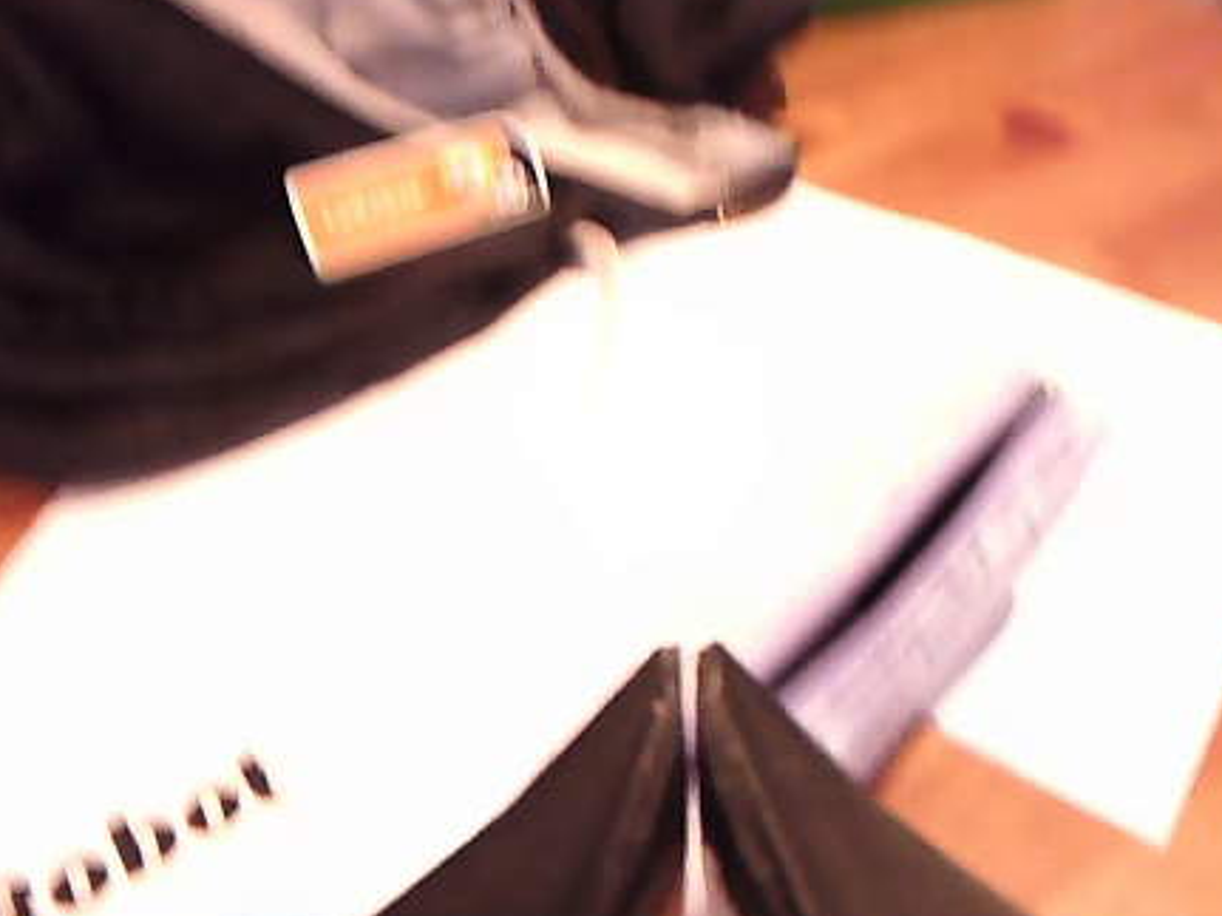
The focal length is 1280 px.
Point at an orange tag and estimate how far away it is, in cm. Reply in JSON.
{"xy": [384, 205], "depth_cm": 50.3}
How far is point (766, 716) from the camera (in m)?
0.113
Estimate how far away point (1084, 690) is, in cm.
36.3
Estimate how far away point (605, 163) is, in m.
0.525
